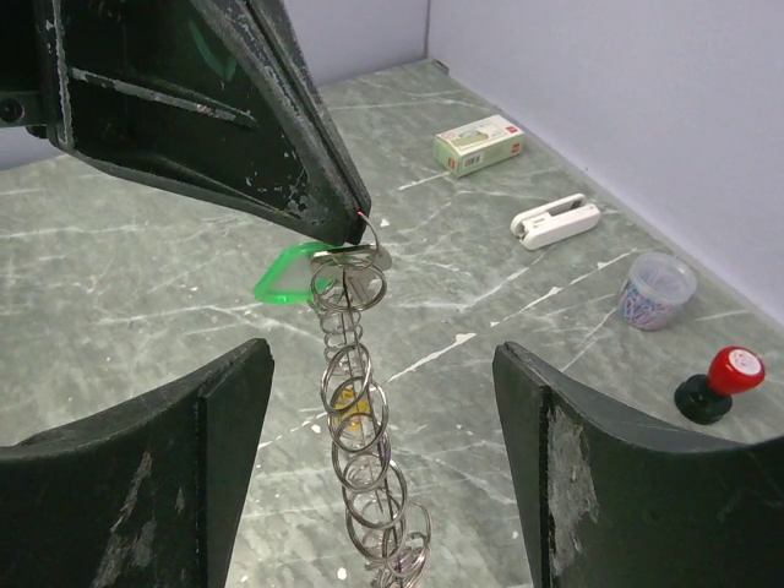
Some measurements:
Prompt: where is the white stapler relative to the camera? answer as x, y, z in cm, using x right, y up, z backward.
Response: (18.9, 8.3, -54.7)

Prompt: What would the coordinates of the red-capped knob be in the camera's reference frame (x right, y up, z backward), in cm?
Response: (26.3, -6.5, -37.3)

